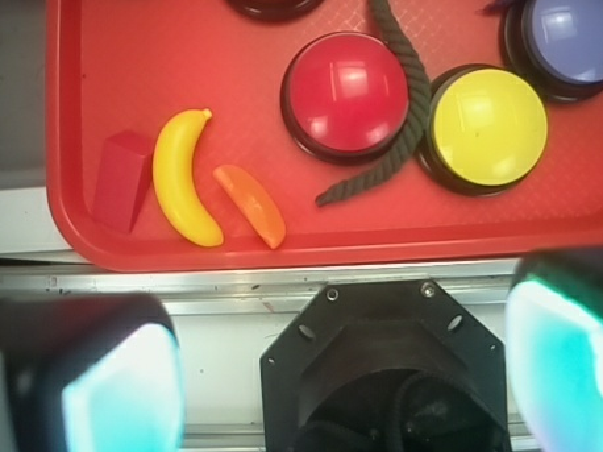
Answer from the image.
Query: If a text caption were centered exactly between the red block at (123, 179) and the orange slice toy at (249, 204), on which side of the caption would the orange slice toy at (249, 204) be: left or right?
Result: right
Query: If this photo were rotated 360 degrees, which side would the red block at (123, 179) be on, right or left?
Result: left
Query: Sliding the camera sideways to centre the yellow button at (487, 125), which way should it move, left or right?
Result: right
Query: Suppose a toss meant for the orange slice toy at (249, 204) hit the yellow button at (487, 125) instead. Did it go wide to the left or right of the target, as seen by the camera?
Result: right
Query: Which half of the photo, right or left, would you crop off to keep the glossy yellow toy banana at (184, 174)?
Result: right
